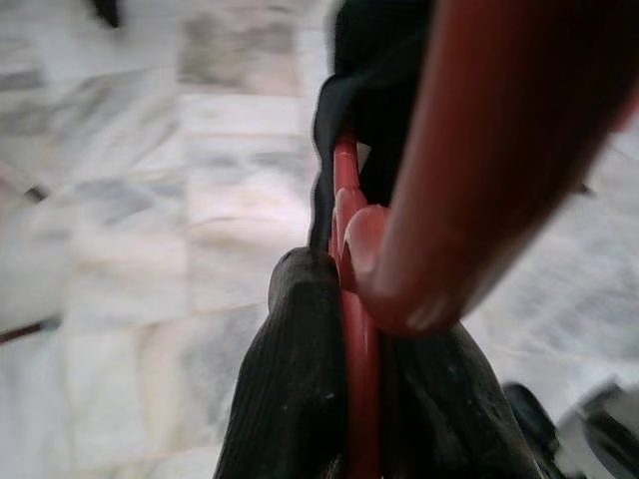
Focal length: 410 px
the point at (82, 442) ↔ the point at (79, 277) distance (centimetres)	32
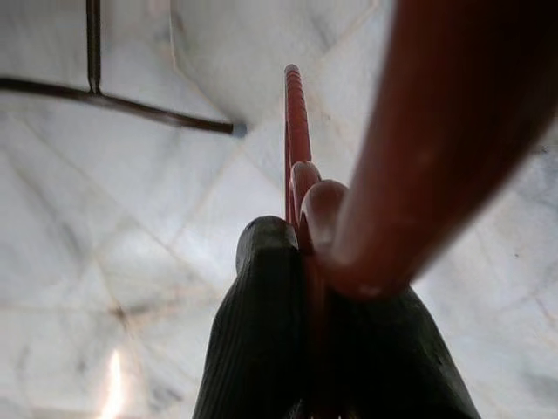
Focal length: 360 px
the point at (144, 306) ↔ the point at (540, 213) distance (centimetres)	78
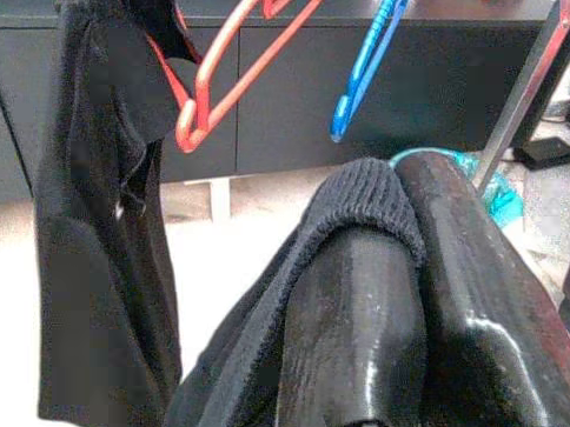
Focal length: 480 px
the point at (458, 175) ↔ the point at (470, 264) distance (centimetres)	3
